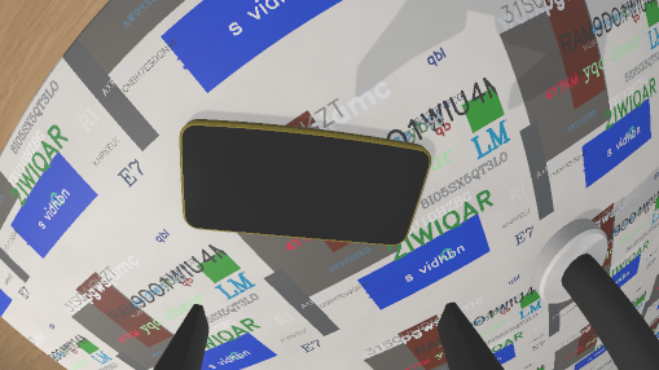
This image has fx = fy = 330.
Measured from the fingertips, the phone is 97 millimetres away.
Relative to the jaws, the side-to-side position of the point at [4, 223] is 269 millimetres left.
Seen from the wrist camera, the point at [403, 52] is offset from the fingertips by 46 millimetres right.
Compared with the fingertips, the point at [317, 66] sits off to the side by 1 millimetre left.
